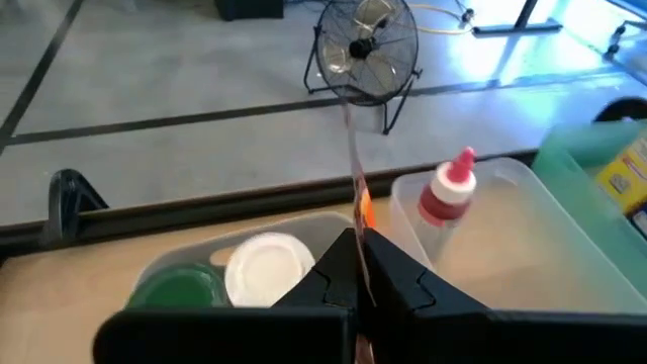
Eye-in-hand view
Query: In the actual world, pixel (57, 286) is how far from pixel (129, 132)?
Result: 1.6 metres
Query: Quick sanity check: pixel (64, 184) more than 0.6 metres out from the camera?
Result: nope
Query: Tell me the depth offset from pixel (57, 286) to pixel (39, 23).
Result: 2.0 metres
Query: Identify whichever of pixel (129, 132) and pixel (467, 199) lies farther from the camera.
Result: pixel (129, 132)
